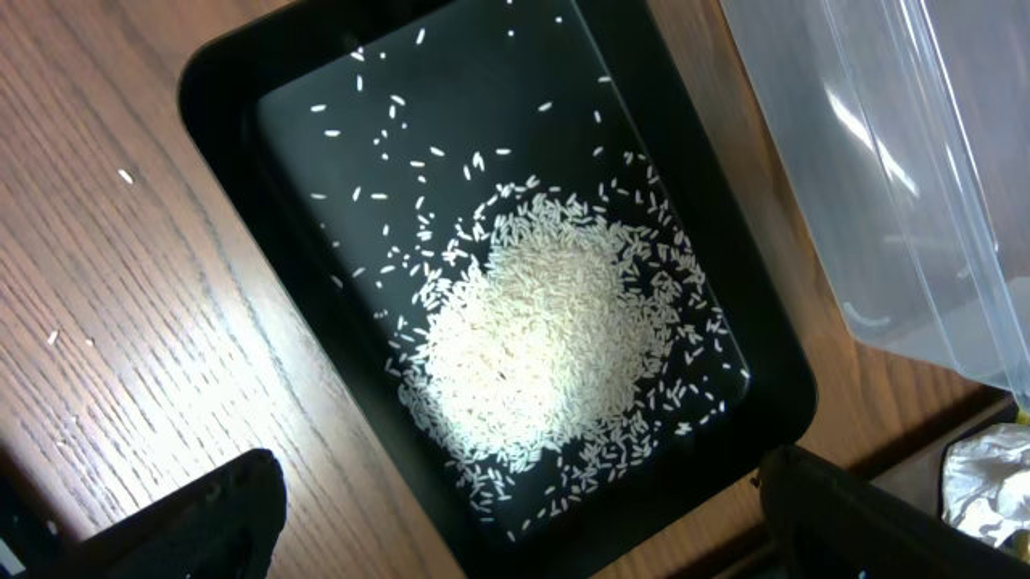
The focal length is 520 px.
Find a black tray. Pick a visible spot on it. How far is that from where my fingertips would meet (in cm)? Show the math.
Where the fingertips would meet: pixel (513, 475), depth: about 9.5 cm
Black tray: pixel (245, 90), depth: about 21.7 cm
Ahead = object depth - fingertip depth = 21.7 - 9.5 = 12.2 cm
Right of the fingertips: about -11.4 cm
Down from the fingertips: about -11.7 cm
Distance = sqrt(ahead^2 + right^2 + down^2) = sqrt(12.2^2 + (-11.4)^2 + (-11.7)^2) = 20.4 cm
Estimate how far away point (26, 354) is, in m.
0.22
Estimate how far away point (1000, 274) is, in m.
0.20
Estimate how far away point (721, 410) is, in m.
0.28
